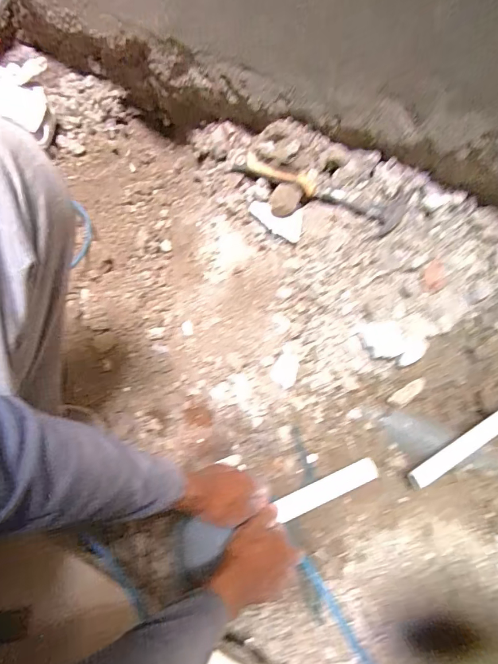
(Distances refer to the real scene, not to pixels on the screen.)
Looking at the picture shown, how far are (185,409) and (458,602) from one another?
0.46 metres

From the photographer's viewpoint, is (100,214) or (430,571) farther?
(100,214)

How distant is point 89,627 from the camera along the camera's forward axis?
439mm

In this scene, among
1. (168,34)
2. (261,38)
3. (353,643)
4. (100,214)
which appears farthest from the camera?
(100,214)

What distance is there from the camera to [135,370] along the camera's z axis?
2.189ft

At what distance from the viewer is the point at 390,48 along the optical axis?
1.727ft

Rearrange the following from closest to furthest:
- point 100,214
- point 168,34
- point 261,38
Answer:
point 261,38
point 168,34
point 100,214

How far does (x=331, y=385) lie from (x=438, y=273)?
0.26 meters

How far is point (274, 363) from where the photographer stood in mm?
651

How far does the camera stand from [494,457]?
650 millimetres

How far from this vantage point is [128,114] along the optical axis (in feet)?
2.82

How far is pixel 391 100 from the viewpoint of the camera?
576 millimetres

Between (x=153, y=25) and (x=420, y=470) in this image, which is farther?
(x=153, y=25)

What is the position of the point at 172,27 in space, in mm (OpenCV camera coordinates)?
(-122, -488, 642)

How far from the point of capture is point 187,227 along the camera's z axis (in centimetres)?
76.9

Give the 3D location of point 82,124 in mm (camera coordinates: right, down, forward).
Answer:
(-332, -413, 799)

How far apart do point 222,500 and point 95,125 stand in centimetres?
75.9

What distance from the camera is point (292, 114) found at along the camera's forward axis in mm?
668

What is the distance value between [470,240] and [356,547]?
1.751ft

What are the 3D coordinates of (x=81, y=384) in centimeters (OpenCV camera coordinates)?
(-25.5, 8.0, 61.3)

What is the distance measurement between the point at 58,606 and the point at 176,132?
0.86 metres

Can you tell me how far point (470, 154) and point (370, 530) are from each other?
1.892 ft

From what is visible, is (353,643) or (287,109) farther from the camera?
(287,109)
